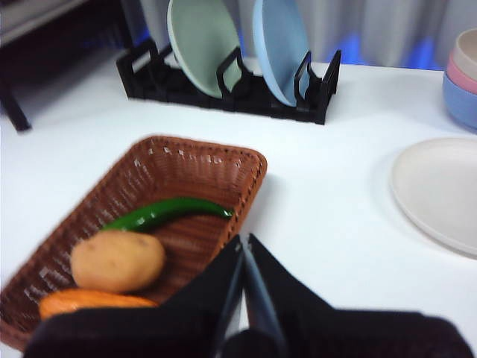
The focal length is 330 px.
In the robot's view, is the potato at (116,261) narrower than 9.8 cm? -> yes
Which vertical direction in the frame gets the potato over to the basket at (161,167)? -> up
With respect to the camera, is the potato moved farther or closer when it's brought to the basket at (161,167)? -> farther
